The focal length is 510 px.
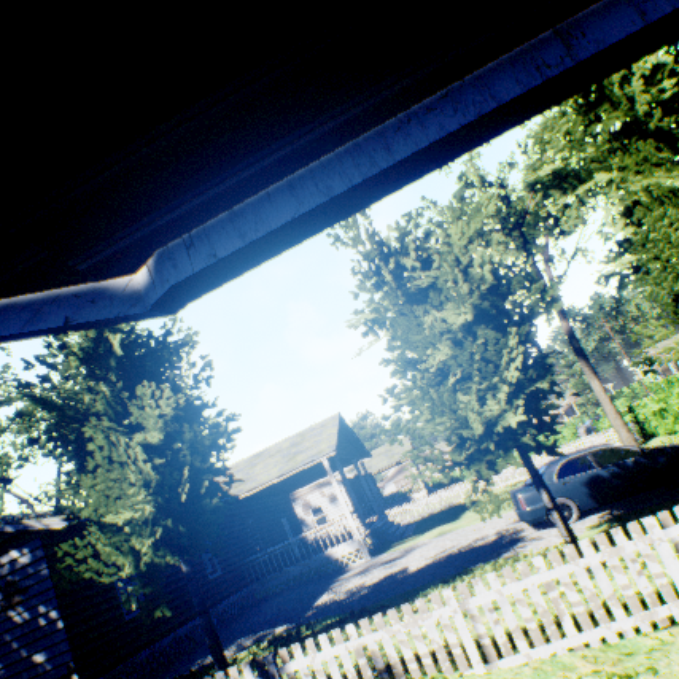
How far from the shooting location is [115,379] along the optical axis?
950cm

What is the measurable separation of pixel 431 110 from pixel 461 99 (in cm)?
9

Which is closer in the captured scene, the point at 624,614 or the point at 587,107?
the point at 624,614

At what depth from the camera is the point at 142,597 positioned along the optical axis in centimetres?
1345

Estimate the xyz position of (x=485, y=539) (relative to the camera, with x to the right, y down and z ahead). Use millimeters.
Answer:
(4267, 5923, 14809)

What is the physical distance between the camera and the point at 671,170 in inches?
358

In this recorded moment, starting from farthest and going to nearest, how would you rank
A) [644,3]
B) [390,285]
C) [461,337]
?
1. [390,285]
2. [461,337]
3. [644,3]

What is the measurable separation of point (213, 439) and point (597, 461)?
32.6 ft

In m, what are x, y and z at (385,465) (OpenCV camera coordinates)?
(4.19, 11.85, 47.18)

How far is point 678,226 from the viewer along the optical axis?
799 centimetres

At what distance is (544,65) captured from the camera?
4.94 feet

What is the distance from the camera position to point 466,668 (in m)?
6.47

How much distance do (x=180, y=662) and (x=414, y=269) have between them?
11.5 m

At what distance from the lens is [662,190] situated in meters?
8.17

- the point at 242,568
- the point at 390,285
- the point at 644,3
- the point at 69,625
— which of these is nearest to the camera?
the point at 644,3

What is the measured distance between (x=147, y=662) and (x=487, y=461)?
10.7m

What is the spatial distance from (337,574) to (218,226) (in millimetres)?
18616

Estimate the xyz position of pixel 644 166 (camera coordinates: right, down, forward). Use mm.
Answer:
(5246, -2962, 9306)

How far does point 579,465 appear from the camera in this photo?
1342 cm

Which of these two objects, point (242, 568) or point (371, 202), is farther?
point (242, 568)

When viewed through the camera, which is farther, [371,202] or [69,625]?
[69,625]

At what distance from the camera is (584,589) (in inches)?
255

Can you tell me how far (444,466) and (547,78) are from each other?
25.9ft
